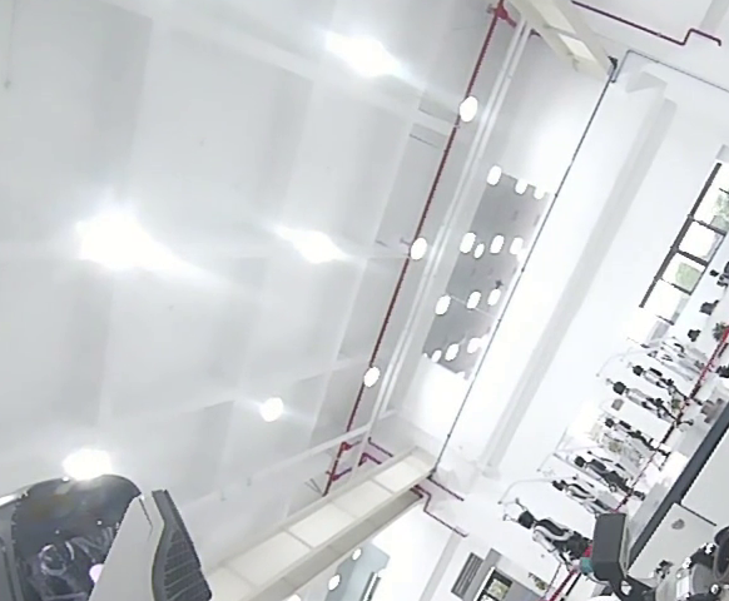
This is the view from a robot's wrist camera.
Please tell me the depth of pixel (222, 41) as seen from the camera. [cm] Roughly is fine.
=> Depth: 353 cm.
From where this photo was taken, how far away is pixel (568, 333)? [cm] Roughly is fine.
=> Somewhere near 584 cm.
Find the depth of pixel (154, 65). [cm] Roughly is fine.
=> That's 334 cm.
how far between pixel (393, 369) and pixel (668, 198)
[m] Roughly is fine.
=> Roughly 2.93 m.
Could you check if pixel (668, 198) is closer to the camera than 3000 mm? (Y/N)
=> N
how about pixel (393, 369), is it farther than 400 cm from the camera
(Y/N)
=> Y
